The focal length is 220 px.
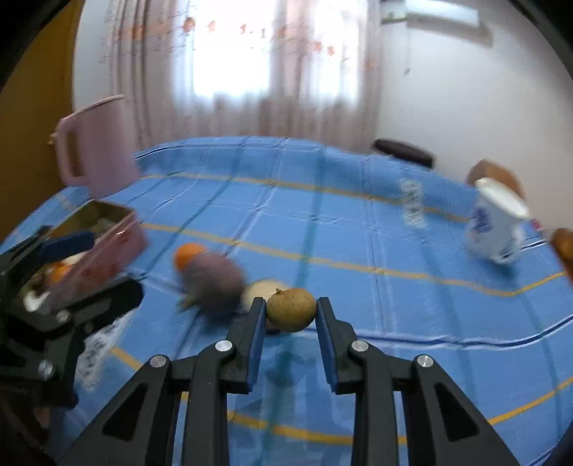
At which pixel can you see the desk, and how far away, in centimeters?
(359,229), 26.4 centimeters

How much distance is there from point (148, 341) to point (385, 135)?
2571 millimetres

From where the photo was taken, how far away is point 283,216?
11.05 inches

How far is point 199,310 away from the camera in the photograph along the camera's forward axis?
0.166 metres

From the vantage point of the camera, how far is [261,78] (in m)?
1.050

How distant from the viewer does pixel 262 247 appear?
9.13 inches

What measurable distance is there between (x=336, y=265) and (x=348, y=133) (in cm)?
198.5

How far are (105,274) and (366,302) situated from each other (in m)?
0.260

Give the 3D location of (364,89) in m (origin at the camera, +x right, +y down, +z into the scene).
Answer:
(0.733, -1.519, 1.639)

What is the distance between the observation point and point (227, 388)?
2.53 inches

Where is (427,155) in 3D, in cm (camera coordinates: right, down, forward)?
(127.0, -83.8, 160.1)

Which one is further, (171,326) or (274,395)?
(171,326)

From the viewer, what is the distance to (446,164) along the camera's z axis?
1707mm

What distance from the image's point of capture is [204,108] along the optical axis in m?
0.935

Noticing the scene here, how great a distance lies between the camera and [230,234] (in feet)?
0.809

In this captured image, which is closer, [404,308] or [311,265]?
[404,308]

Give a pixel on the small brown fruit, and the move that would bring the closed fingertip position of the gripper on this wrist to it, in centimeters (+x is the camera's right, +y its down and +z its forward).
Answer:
[291,314], offset (0.0, -0.3, -2.2)

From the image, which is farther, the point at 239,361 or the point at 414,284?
the point at 414,284

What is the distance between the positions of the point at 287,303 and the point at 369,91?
93.19 inches
